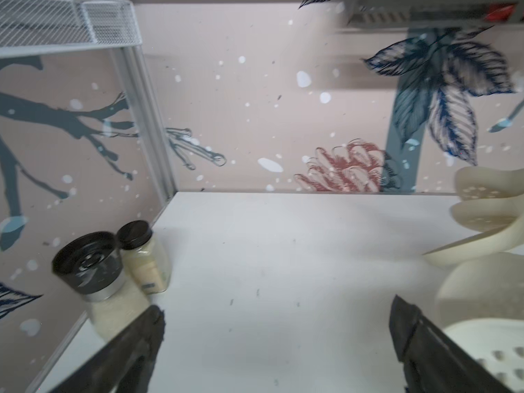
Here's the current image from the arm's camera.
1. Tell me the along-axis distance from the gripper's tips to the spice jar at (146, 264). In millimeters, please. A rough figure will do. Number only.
181
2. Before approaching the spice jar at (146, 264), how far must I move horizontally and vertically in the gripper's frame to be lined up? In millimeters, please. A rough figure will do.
left: 184; down: 157
